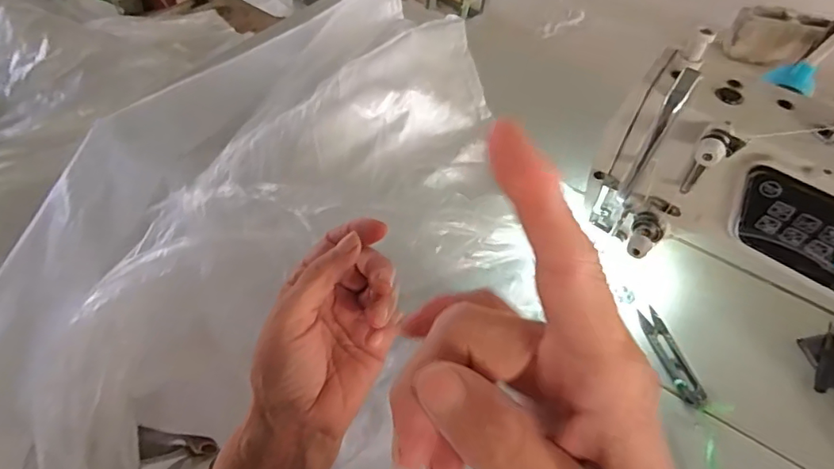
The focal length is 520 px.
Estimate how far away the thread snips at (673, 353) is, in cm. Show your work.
Opposite edges: (640, 310), (696, 407)
Real span ≈ 10.1 cm
Span in pixels = sqrt((696 - 640)^2 + (407 - 310)^2) = 112 px
Depth = focal length * real span / span in pixels = 520 * 10.1 / 112 = 46.9 cm
